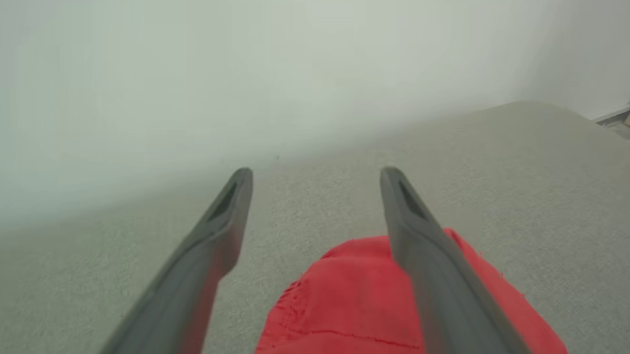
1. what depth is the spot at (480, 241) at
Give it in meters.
0.327
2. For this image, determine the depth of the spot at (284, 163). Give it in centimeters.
58.4
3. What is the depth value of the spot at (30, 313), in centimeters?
25.9
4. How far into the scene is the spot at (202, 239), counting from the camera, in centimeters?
7.8
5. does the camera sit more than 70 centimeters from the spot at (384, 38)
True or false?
False.
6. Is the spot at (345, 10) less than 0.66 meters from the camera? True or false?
True.
